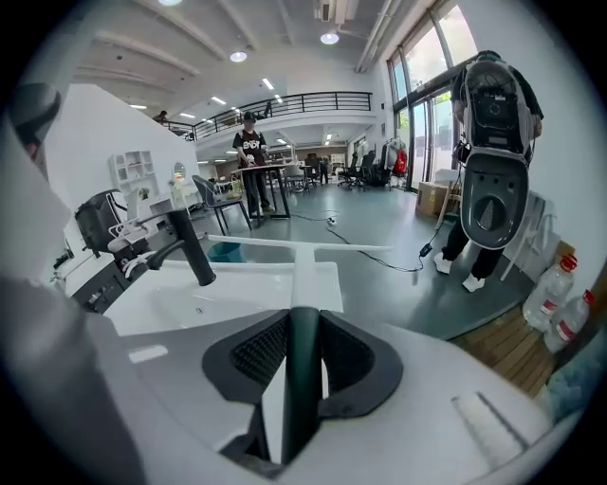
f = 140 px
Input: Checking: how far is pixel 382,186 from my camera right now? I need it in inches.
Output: 164.2
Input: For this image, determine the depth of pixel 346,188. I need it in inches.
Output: 158.3
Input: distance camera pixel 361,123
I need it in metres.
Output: 4.185
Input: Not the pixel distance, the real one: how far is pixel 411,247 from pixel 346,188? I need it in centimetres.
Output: 331.0
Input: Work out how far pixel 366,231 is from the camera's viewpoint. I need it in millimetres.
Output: 1466
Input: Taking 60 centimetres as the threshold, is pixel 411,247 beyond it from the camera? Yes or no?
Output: Yes
